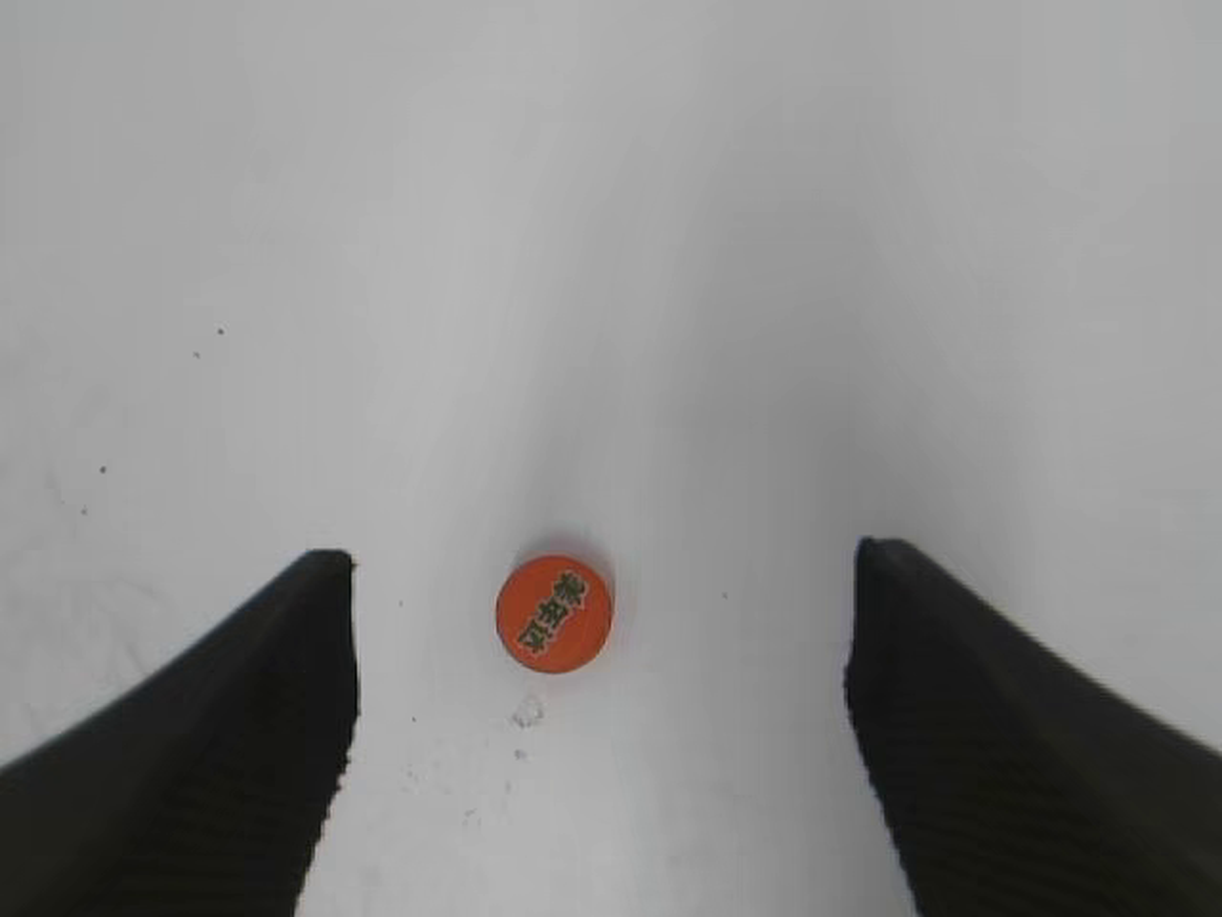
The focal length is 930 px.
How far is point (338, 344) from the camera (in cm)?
25.3
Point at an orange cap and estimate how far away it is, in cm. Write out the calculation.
Pixel: (554, 606)
Endpoints: (554, 556), (554, 673)
Apparent span = 673 - 556 = 117 px
True span ≈ 2.8 cm
Distance = focal length × true span / apparent span = 930 × 2.8 / 117 = 22.3 cm
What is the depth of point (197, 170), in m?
0.264
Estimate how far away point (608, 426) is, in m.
0.246
